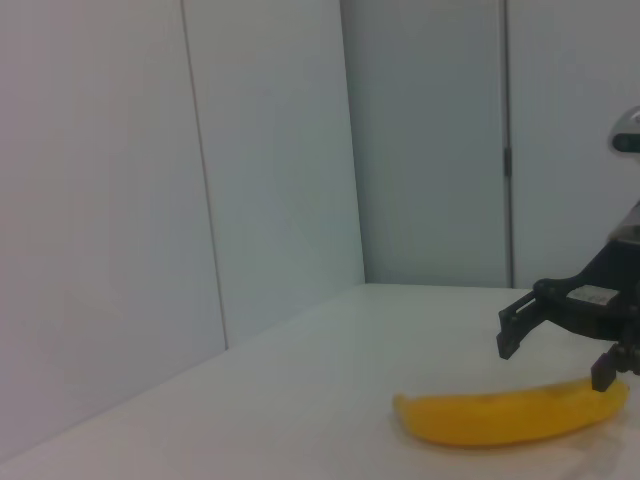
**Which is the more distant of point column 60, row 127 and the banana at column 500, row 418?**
point column 60, row 127

